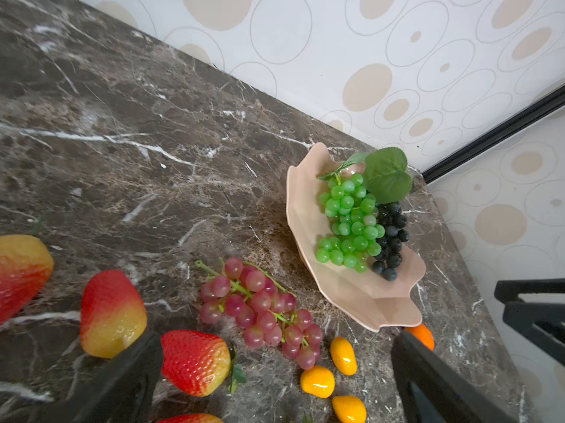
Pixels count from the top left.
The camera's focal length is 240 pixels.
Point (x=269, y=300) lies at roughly 22 centimetres from the camera.
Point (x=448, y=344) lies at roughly 43 centimetres from the camera.
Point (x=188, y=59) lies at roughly 37 centimetres from the camera.
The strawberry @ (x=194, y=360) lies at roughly 18 centimetres from the camera.
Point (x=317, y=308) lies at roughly 30 centimetres from the camera.
